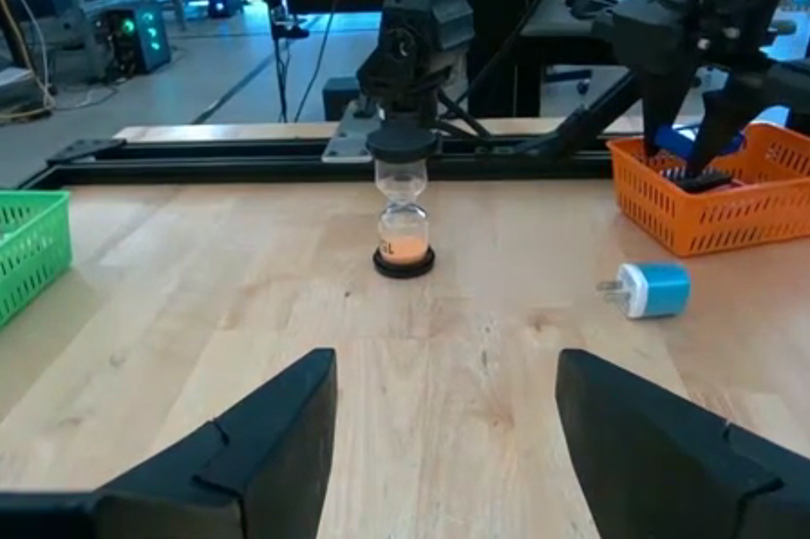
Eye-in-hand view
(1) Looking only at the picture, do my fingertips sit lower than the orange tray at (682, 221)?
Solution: Yes.
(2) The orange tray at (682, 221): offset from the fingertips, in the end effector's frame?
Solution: Right by 0.188 m, then down by 0.051 m, then forward by 0.289 m.
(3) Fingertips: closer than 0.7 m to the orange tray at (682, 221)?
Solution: Yes.
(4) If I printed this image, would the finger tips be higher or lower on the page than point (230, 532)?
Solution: Higher.
